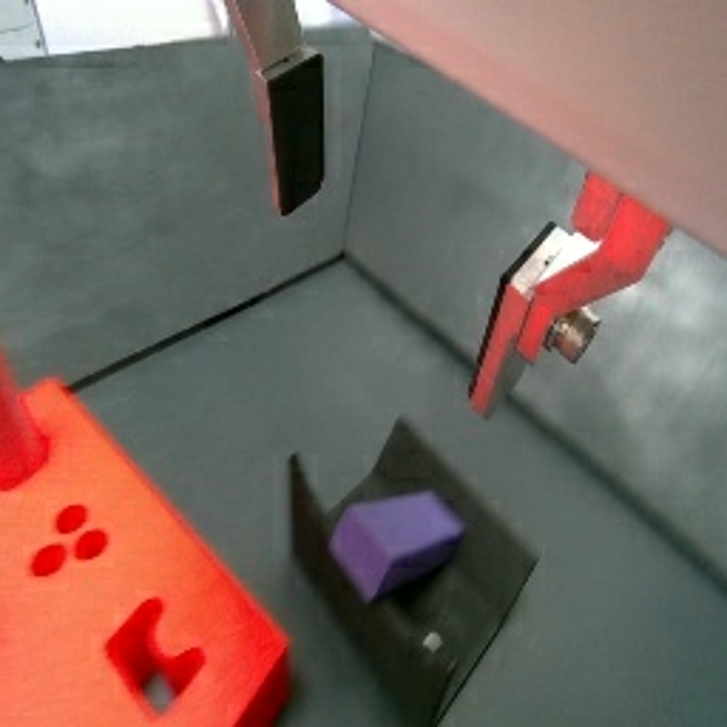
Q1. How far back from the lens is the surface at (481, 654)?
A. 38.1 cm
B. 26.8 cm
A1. B

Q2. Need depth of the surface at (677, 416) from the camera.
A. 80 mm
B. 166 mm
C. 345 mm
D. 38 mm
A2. C

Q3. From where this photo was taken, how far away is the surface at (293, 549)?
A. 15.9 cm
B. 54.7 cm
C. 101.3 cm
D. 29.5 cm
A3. D

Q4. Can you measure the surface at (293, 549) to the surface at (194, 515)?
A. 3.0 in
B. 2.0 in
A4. A

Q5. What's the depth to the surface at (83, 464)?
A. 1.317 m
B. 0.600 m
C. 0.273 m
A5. C

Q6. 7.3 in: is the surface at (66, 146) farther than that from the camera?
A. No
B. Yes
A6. B

